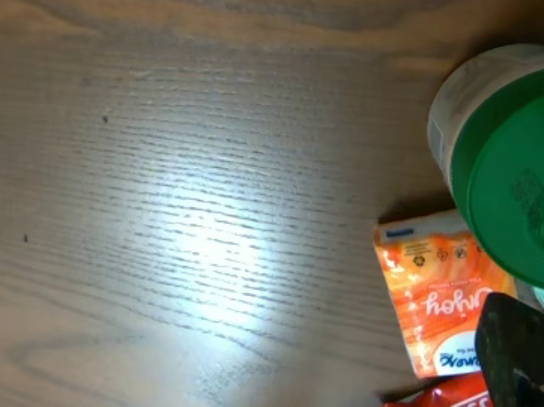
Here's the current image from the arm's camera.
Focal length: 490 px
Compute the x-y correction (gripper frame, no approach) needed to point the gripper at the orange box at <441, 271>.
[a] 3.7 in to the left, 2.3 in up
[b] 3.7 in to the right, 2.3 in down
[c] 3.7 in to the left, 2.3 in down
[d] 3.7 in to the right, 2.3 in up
[b]
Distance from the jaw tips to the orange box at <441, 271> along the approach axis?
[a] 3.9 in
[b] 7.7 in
[a]
